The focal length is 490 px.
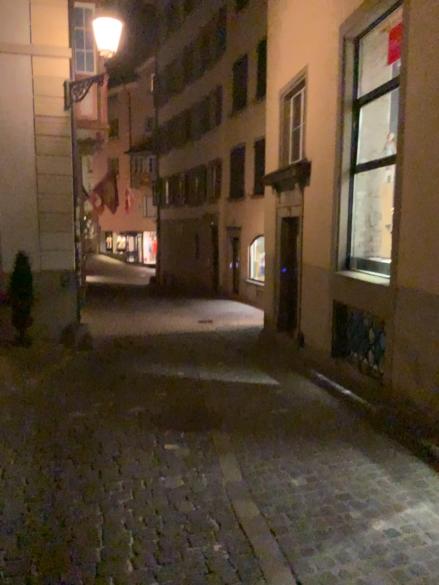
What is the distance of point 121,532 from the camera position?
278 cm

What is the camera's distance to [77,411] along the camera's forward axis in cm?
491

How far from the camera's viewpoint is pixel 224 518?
298 centimetres

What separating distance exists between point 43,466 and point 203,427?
151 cm

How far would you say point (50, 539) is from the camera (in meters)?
2.68

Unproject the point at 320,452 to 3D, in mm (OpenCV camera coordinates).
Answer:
(814, 1335, 3906)

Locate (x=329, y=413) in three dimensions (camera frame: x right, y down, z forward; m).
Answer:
(1.10, 1.27, 4.86)

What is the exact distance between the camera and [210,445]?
162 inches

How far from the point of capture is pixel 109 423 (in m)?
4.62

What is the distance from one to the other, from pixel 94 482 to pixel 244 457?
3.87ft

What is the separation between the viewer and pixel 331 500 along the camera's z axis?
3.16 metres

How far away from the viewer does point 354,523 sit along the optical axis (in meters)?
2.89

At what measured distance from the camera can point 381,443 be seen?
409 centimetres

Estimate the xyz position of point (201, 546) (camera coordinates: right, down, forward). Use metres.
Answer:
(-0.10, 1.42, 2.67)
